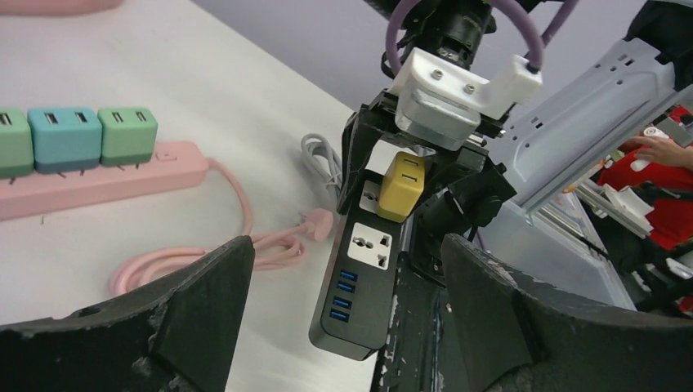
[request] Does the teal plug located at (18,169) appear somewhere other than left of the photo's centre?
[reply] no
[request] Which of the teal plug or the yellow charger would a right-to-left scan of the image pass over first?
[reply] the yellow charger
